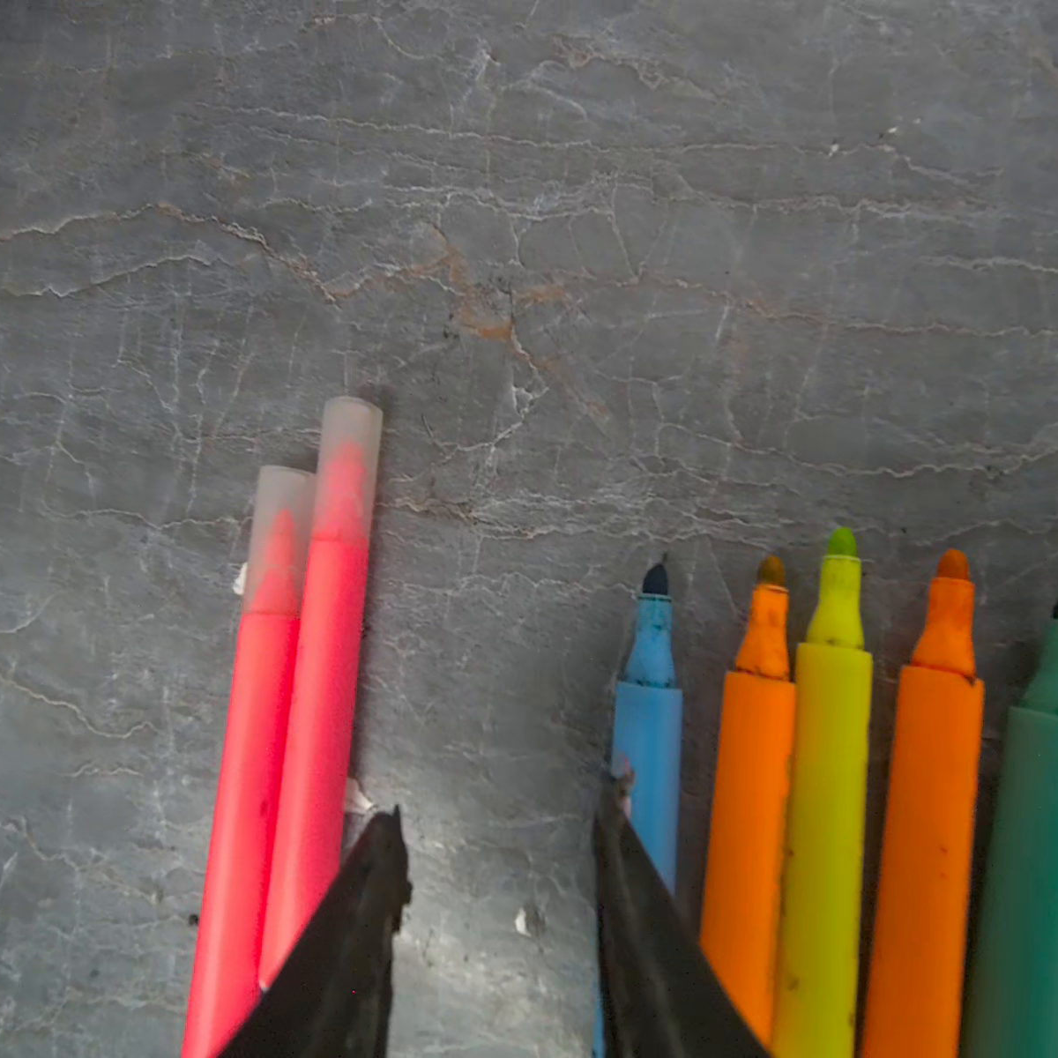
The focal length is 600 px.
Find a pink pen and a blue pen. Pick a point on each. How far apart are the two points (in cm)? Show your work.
Pink pen: pixel (331, 611), depth ≈ 14.6 cm
Blue pen: pixel (649, 696), depth ≈ 13.3 cm
Difference across the image ≈ 7.5 cm
Depth difference = 14.6 - 13.3 = 1.3 cm
Straight-line distance = sqrt(difference across the image^2 + depth difference^2) = sqrt(7.5^2 + 1.3^2) = 7.6 cm
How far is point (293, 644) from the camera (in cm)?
14.9
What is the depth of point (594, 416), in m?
0.16
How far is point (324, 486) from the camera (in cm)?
15.1
